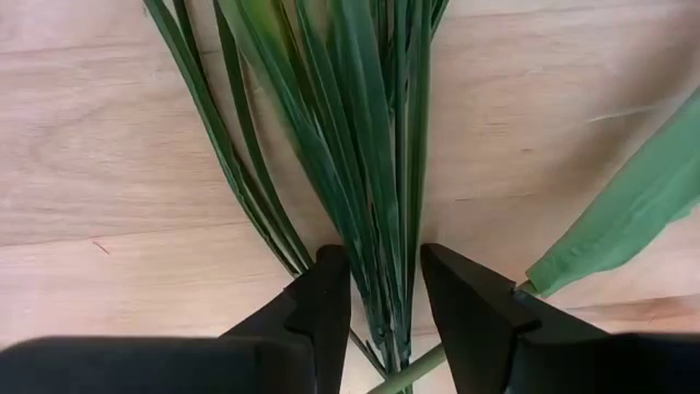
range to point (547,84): 0.082 meters.
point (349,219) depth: 0.096 meters.
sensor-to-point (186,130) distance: 0.083 meters.
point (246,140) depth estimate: 0.087 meters.
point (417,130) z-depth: 0.086 meters.
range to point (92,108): 0.080 meters.
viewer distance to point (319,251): 0.098 meters.
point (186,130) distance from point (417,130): 0.055 meters.
